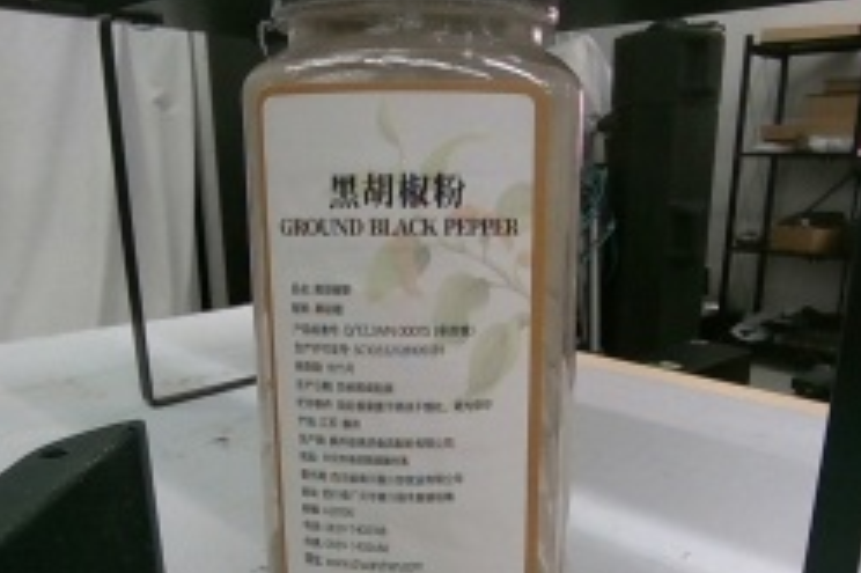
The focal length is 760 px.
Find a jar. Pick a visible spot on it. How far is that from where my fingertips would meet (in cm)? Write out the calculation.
Where the fingertips would meet: at (513, 445), depth ≈ 11.2 cm
Jar: at (414, 102), depth ≈ 14.1 cm
Ahead = object depth - fingertip depth = 14.1 - 11.2 = 2.9 cm
Right of the fingertips ≈ -1.6 cm
Down from the fingertips ≈ -6.3 cm
Straight-line distance = √(ahead² + right² + down²) = √(2.9² + (-1.6)² + (-6.3)²) = 7.1 cm
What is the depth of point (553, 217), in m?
0.153
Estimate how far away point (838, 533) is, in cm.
17.8
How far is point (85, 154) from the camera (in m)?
1.781
